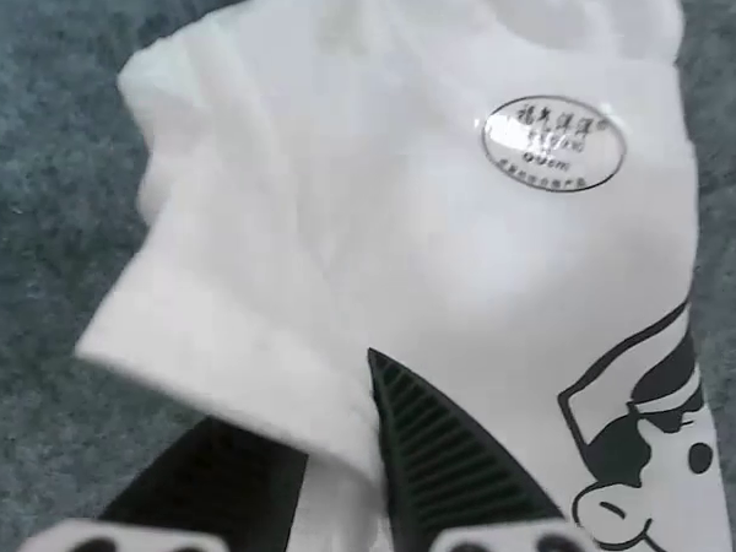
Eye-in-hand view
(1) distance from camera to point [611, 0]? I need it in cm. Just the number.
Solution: 13.3
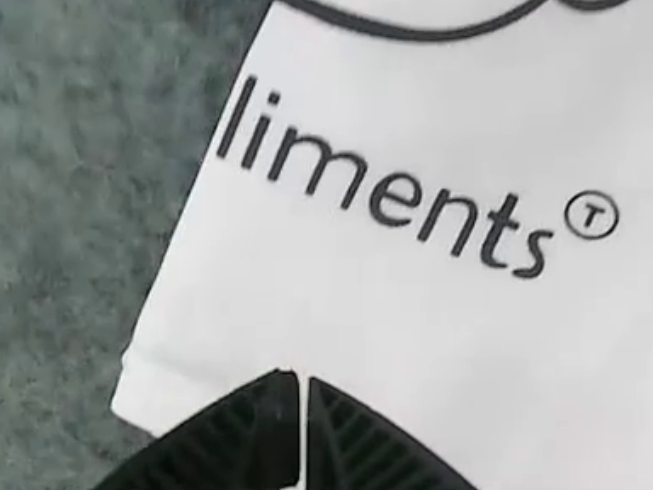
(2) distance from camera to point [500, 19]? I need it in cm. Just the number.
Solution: 16.2
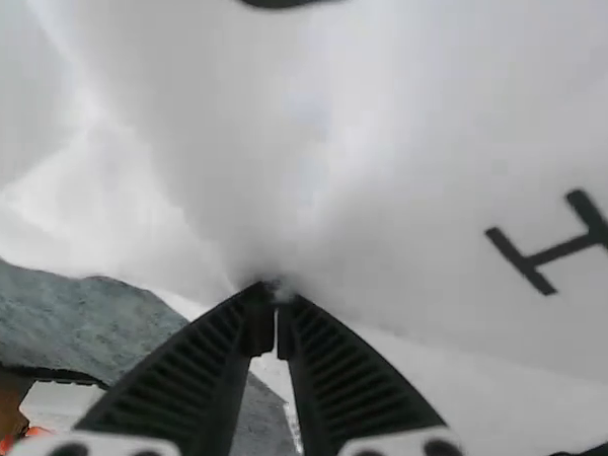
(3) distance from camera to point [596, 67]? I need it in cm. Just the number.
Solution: 7.3
